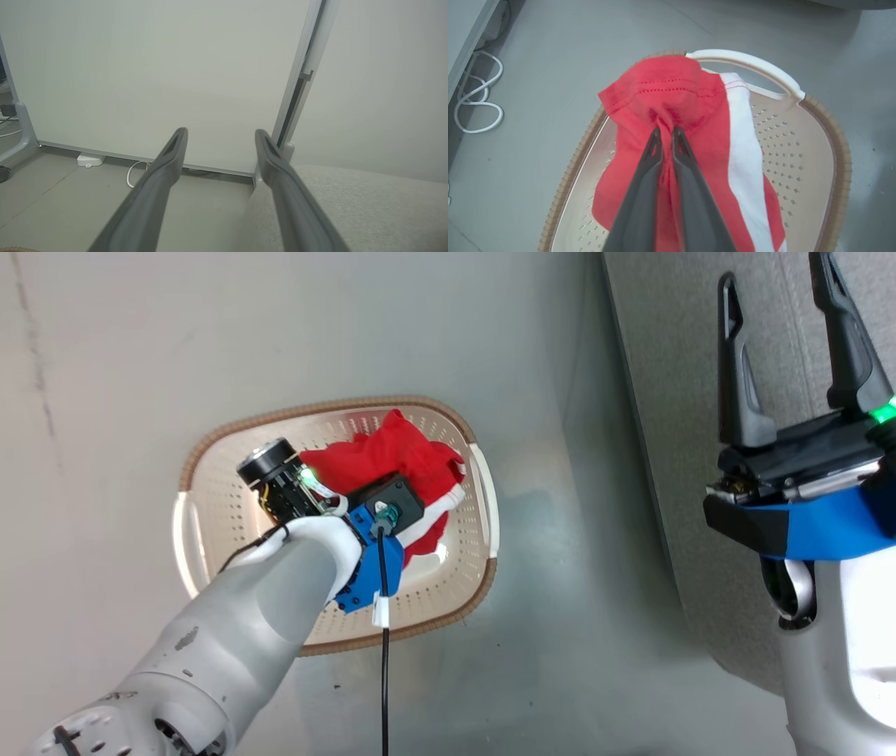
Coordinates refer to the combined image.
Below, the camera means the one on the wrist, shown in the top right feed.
**Depth difference? the basket at column 802, row 140 vs. the spot at column 729, row 122.
[A] 215 mm
[B] 121 mm
[C] 68 mm**
[C] 68 mm

**So how far is the basket at column 802, row 140 from the red clothing at column 672, row 91?
[A] 148 mm
[B] 92 mm
[C] 57 mm**
[A] 148 mm

**How much farther from the viewer is the spot at column 510, row 61 than the spot at column 558, row 169?
[A] 40 mm
[B] 29 mm
[C] 56 mm
[D] 79 mm**
[C] 56 mm

**Which has the larger distance to the camera, the spot at column 510, row 34 or the red clothing at column 672, row 91?
[A] the red clothing at column 672, row 91
[B] the spot at column 510, row 34**
[B] the spot at column 510, row 34

**depth of the spot at column 538, row 9
[A] 149 mm
[B] 414 mm
[C] 89 mm
[D] 248 mm**
[B] 414 mm

**Work out how far the spot at column 499, row 10 is from the spot at column 729, row 122.
[A] 633 mm
[B] 985 mm
[C] 407 mm
[D] 1531 mm**
[A] 633 mm

